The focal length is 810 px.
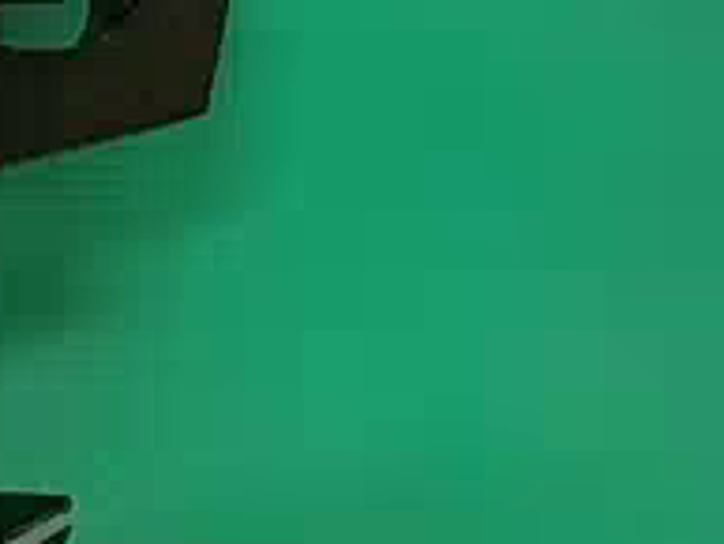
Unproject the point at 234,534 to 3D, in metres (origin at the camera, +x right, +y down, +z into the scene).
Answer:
(-0.042, 0.089, 0.283)

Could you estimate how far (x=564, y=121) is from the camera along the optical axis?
1.102 feet

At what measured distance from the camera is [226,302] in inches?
10.95

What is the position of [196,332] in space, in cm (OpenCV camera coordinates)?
(-5.3, 2.0, 27.4)

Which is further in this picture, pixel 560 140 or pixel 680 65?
pixel 680 65

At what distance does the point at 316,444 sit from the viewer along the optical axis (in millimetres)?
295

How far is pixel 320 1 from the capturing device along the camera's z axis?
287 millimetres

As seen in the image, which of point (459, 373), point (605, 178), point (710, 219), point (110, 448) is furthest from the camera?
point (710, 219)

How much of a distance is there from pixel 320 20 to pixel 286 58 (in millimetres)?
19

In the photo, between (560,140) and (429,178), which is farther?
(560,140)

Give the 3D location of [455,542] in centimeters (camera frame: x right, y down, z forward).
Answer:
(3.8, 10.7, 32.3)

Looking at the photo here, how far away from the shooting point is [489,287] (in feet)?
1.061

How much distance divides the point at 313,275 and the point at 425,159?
63 millimetres

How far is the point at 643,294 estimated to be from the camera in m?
0.362

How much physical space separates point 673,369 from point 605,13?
6.63 inches

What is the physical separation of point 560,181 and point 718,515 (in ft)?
0.645

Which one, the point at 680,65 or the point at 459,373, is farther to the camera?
the point at 680,65

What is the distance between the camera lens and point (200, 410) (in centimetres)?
27.6

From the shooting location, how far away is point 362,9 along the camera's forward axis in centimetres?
29.3

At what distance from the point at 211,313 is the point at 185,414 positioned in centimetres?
3.4

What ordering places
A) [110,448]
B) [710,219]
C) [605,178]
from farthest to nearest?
1. [710,219]
2. [605,178]
3. [110,448]

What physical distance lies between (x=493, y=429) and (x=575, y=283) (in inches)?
2.85

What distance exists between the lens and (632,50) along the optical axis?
35.1cm
